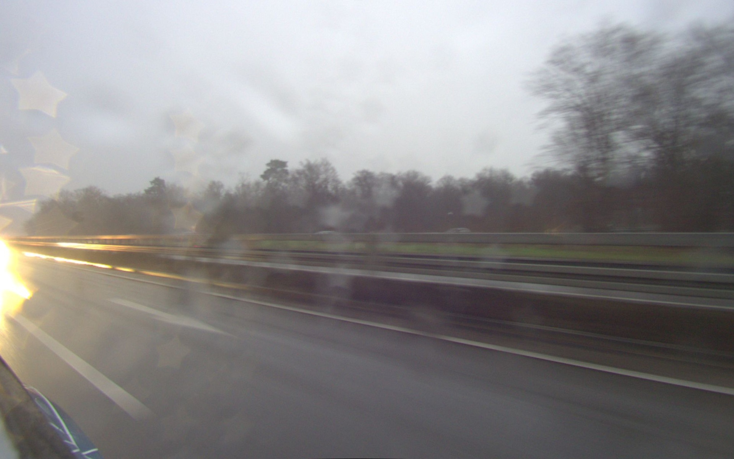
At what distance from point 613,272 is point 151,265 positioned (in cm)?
1690

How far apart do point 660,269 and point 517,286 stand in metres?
1.96

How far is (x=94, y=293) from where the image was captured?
9.59m

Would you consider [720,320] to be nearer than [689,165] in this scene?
Yes

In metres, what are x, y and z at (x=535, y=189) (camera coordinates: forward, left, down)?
(6.57, -3.00, -0.65)

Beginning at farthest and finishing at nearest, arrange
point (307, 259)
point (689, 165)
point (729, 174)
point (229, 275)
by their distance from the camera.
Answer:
point (729, 174) > point (689, 165) > point (229, 275) > point (307, 259)

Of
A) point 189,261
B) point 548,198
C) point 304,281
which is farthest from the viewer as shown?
point 189,261

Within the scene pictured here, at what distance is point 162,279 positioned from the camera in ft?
42.3

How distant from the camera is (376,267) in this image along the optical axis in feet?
27.5

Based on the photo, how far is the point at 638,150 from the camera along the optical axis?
22455mm

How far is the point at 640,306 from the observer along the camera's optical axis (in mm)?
6094

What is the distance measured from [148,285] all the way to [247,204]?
67.2 metres

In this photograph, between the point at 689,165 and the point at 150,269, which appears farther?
the point at 689,165

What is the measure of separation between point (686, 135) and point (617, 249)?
75.2 ft

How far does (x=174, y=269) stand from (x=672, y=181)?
3062cm

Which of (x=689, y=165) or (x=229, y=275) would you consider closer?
(x=229, y=275)

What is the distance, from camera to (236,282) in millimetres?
10668

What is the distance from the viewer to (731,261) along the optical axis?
197 inches

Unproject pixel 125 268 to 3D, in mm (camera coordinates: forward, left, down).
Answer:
(16106, 9953, 1664)

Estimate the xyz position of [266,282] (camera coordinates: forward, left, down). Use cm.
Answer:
(1008, 251, 139)

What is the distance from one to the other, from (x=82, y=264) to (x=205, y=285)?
44.8 feet

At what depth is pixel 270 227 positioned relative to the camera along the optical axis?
76609 mm

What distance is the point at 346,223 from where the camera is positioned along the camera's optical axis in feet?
233
